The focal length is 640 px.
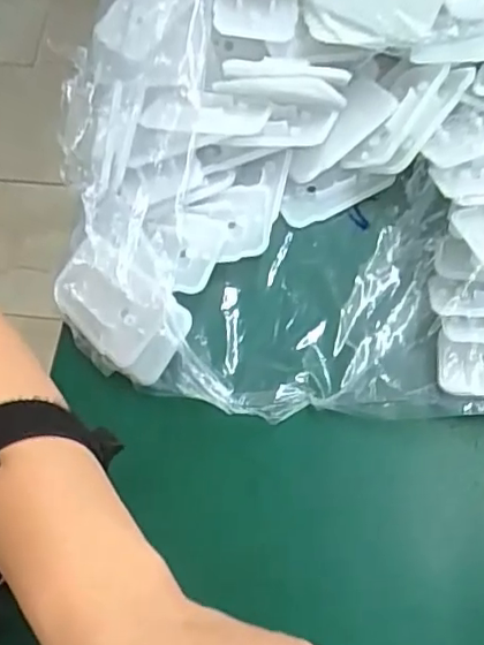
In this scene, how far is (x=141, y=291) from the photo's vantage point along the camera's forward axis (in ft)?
1.134

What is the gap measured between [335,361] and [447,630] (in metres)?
0.145

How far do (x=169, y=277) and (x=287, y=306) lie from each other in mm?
64

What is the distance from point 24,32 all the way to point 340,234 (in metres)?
1.331

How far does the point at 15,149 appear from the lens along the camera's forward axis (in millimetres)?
1402

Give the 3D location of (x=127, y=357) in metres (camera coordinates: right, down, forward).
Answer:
(-0.057, 0.022, 0.342)

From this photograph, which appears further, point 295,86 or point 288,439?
point 295,86

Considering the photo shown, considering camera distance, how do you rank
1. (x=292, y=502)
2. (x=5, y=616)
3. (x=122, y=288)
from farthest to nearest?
(x=122, y=288) > (x=292, y=502) > (x=5, y=616)

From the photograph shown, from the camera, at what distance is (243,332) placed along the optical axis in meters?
0.357

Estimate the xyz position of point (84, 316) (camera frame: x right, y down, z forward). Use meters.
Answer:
(-0.080, 0.002, 0.357)

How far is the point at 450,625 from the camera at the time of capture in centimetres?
26.9

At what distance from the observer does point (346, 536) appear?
29.9 centimetres

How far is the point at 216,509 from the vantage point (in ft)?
1.054

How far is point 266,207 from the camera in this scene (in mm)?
367

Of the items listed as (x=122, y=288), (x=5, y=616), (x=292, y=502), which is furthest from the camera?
(x=122, y=288)

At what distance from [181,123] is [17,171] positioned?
1.080m

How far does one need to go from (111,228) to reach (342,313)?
12.7 cm

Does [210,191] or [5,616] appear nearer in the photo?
[5,616]

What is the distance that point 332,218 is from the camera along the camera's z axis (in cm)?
38.4

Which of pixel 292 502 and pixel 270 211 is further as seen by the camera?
pixel 270 211

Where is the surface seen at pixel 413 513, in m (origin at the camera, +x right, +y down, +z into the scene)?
(0.083, 0.092, 0.292)

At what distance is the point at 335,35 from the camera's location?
38.3cm
